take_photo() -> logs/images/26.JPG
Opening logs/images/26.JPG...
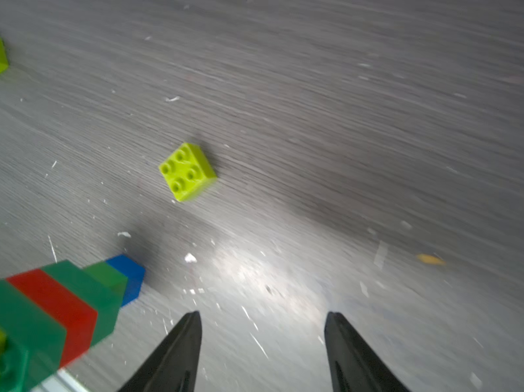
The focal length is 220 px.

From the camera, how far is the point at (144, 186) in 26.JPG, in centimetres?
~21.4 cm

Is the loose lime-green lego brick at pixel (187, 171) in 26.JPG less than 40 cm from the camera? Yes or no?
yes

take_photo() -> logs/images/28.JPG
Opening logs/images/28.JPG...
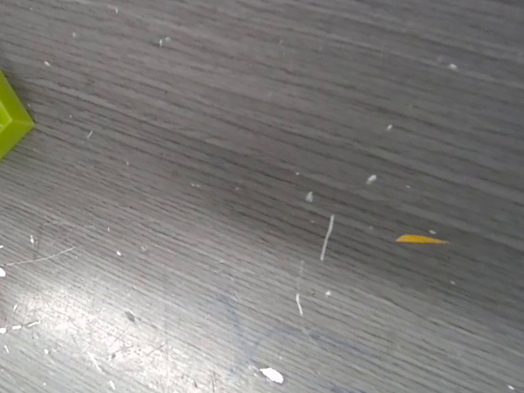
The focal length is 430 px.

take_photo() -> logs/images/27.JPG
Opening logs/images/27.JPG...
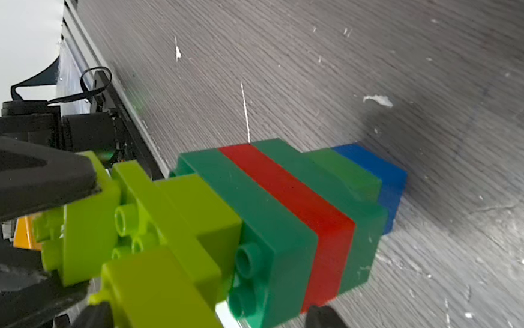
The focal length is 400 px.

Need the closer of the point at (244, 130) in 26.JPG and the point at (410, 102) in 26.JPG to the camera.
the point at (410, 102) in 26.JPG

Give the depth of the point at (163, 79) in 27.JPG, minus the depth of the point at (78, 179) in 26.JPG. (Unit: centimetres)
14.8 cm

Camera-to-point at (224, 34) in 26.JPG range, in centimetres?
~18.0 cm

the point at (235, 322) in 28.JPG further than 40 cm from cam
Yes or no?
no

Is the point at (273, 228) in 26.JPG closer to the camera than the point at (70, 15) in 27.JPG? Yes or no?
yes

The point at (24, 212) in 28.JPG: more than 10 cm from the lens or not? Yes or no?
yes

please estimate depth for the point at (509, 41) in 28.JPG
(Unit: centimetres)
~17.0 cm

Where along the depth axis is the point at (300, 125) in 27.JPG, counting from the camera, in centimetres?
~25.1 cm

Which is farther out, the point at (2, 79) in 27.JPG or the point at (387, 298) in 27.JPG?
the point at (2, 79) in 27.JPG

